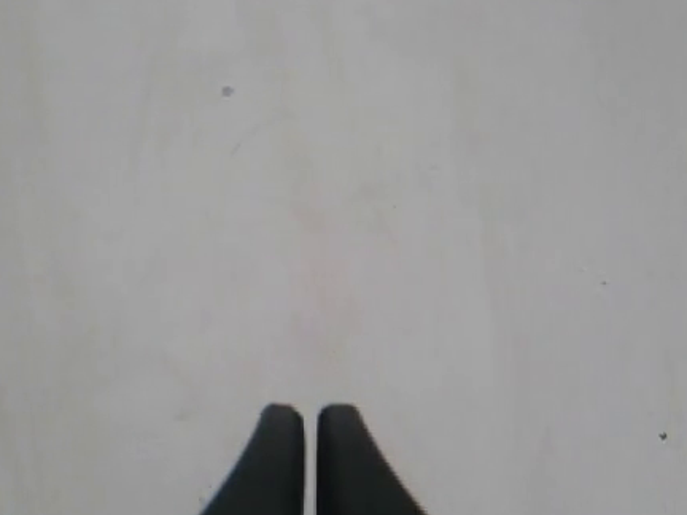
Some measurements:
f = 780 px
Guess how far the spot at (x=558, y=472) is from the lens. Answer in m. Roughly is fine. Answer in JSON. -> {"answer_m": 0.38}
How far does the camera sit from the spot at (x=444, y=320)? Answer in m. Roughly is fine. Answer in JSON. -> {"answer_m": 0.37}
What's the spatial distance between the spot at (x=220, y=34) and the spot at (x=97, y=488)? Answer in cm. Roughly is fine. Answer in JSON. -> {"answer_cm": 20}
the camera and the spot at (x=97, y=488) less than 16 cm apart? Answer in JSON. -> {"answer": false}
